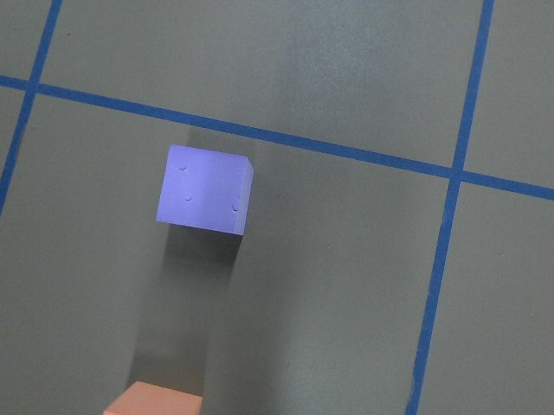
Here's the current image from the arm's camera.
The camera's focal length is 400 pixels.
point column 409, row 306 range from camera ... 35.3 centimetres.
point column 215, row 162 z distance from camera ... 30.7 centimetres.
point column 344, row 310 range from camera ... 35.4 centimetres.
distance camera to point column 325, row 254 ... 35.9 centimetres.
point column 168, row 122 depth value ... 37.2 centimetres.
point column 462, row 246 observed depth ... 35.7 centimetres.
est. distance point column 432, row 303 to point column 168, row 122 ... 29.0 centimetres.
